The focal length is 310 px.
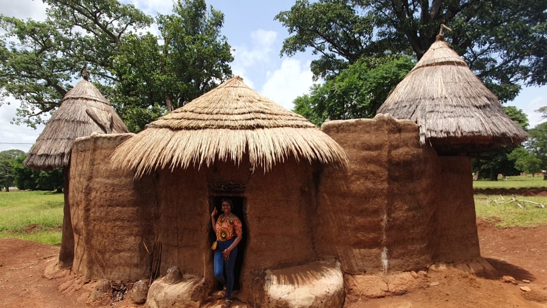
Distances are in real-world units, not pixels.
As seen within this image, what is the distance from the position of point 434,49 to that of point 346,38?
10590mm

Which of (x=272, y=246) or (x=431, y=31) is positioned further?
(x=431, y=31)

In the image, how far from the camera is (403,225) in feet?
15.9

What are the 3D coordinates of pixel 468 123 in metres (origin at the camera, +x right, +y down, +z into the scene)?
(3.01, -0.47, 4.83)

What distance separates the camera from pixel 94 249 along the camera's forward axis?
5301 millimetres

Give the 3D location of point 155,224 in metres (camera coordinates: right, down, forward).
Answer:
(-1.97, 1.17, 5.22)

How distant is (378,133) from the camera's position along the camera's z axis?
4852mm

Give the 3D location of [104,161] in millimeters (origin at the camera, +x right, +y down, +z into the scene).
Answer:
(-2869, 124, 5340)

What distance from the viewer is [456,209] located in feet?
17.7

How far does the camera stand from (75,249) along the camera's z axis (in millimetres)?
5785

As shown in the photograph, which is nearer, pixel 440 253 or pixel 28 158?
pixel 440 253

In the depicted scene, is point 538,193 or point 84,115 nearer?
point 84,115

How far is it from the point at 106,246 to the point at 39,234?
7686mm

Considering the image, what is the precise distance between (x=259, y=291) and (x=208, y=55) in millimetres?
12630

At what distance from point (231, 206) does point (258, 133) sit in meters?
1.13

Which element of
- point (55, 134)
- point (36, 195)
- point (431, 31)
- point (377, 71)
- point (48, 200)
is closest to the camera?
point (55, 134)

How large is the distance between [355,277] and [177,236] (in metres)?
2.78

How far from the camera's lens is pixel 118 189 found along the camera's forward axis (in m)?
5.23

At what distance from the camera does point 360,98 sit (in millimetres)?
11406

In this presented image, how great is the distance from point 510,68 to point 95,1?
66.4 ft

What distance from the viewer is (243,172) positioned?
4.54 metres

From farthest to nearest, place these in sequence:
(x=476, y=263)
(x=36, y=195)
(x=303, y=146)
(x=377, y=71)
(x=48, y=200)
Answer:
(x=36, y=195), (x=48, y=200), (x=377, y=71), (x=476, y=263), (x=303, y=146)

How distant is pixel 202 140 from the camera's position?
14.3 feet
